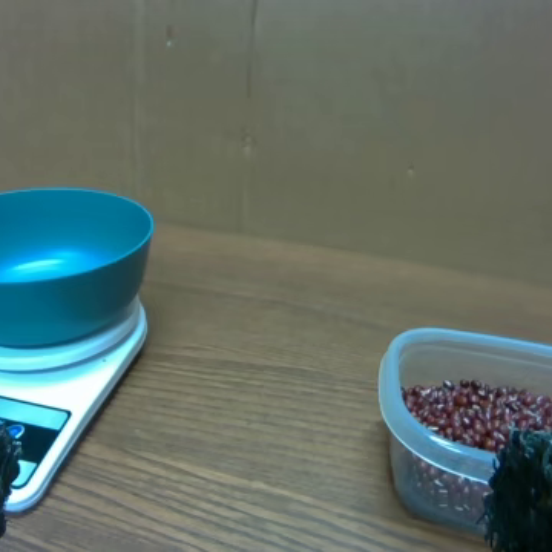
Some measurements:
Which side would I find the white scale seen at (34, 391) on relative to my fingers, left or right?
left
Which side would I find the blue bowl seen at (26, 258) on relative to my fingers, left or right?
left
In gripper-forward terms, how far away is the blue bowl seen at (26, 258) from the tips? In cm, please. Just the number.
32.2
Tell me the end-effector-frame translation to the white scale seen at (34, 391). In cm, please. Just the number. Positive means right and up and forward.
(-14.9, -13.5, 19.2)
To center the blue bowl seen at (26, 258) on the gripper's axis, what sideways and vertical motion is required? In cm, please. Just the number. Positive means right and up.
(-20.3, -9.5)
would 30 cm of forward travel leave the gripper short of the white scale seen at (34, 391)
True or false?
false
